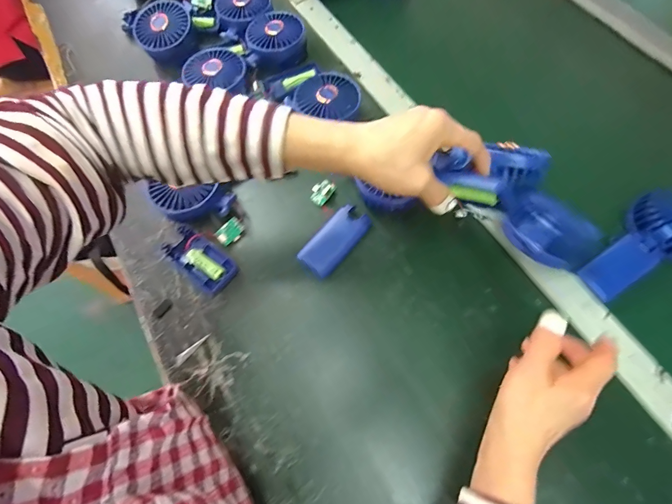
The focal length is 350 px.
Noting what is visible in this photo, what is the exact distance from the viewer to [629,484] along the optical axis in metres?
0.313

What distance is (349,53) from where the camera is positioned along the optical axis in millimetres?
538

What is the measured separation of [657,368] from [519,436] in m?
0.208

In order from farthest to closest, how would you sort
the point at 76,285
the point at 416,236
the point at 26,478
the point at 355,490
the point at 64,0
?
the point at 76,285
the point at 64,0
the point at 416,236
the point at 355,490
the point at 26,478

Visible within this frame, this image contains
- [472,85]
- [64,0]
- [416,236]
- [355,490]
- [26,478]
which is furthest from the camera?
[472,85]

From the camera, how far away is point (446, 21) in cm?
110.2

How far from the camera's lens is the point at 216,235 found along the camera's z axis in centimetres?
41.2

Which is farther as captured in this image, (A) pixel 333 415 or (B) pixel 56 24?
(B) pixel 56 24

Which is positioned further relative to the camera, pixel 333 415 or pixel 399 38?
pixel 399 38

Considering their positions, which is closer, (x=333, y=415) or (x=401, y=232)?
(x=333, y=415)

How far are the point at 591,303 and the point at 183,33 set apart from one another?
0.644m

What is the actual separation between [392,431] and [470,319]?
14.1cm

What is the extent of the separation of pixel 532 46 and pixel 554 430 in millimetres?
1253

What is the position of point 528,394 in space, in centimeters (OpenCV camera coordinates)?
(14.7, 10.9, 26.4)

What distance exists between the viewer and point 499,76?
3.869ft

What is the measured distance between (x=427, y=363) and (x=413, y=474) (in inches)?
3.98

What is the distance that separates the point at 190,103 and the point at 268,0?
398 mm

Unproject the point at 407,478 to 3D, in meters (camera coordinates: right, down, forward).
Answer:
(0.066, 0.211, 0.322)

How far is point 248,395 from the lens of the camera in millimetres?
356

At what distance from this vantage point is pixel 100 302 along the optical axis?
1164 millimetres

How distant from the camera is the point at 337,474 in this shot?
327mm

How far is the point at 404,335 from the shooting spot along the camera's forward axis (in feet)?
1.226

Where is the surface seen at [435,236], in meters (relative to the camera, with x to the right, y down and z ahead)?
(0.117, -0.018, 0.405)
